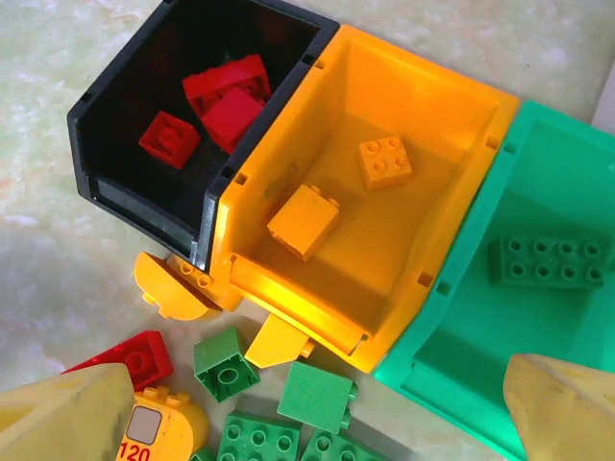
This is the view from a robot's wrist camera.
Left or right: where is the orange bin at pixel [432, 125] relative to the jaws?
Right

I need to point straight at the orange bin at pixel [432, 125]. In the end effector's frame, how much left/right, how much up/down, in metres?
Right by 0.084 m / up by 0.030 m

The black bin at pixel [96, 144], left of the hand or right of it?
Left

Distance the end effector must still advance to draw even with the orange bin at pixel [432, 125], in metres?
Around 0.201 m

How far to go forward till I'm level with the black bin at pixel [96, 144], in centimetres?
Around 18.7 cm

